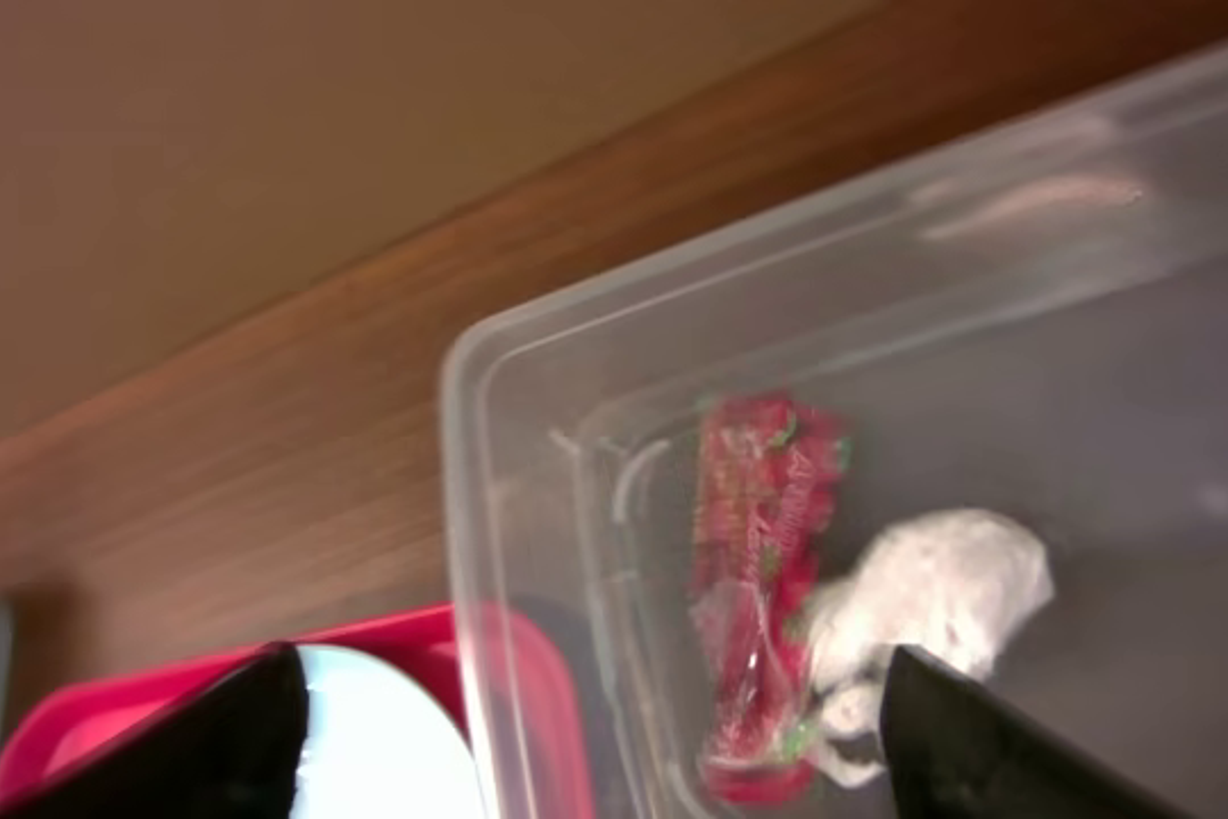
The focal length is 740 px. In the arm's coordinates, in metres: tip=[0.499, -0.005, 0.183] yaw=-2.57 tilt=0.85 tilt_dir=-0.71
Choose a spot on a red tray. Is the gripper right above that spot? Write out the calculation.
Red tray: pixel (87, 713)
Where the gripper would land: (750, 692)
Offset right in the picture ≈ -0.320 m
Offset up in the picture ≈ -0.013 m
Picture right, in the arm's axes = (cos(yaw), sin(yaw)) = (cos(-2.57), sin(-2.57)) = (-0.841, -0.541)
Picture up, in the arm's axes = (-sin(yaw), cos(yaw)) = (0.541, -0.841)
Move = offset right × picture right + offset up × picture up = -0.320 × (-0.841, -0.541) + (-0.013) × (0.541, -0.841) = (0.262, 0.184) m
Goal = tip + move = (0.499, -0.005) + (0.262, 0.184) = (0.761, 0.179) m
Distance to move = √(0.262² + 0.184²) = 0.320 m
Lined up (within 0.02 m)? 0.320 ≥ 0.02, so no
